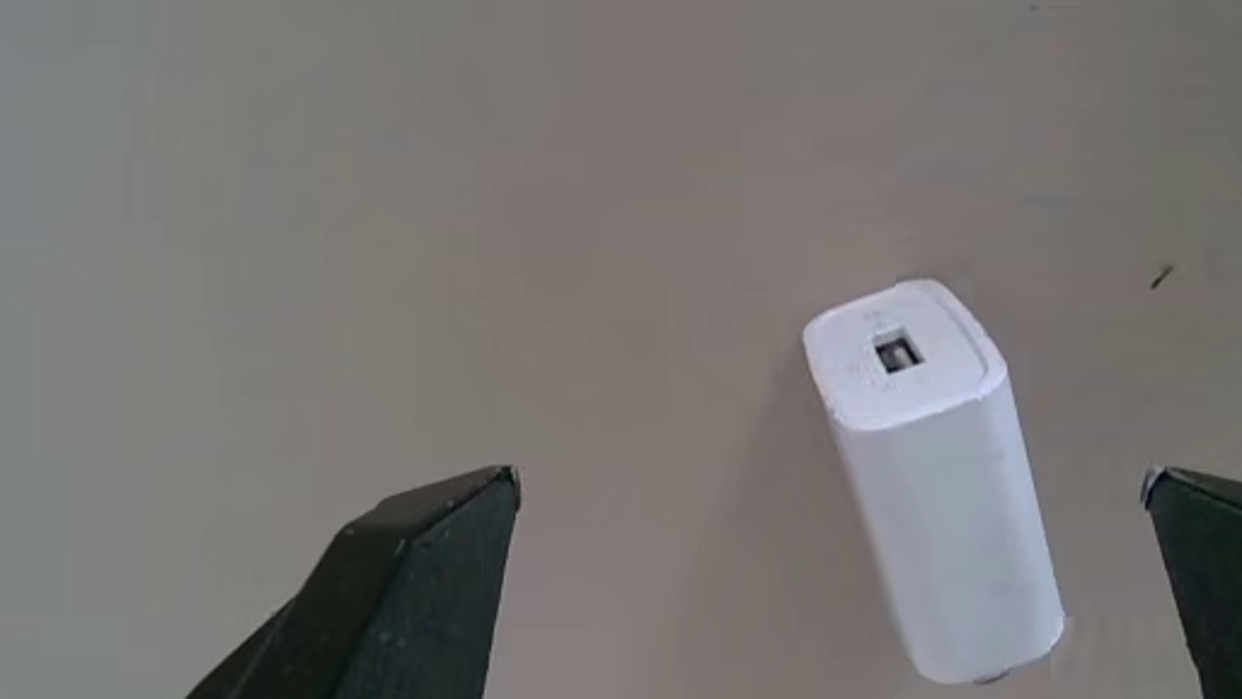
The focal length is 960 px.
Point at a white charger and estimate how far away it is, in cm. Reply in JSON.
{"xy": [938, 480], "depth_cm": 12.0}
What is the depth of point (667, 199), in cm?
14.1
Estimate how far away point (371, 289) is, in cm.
14.5
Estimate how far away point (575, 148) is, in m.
0.137
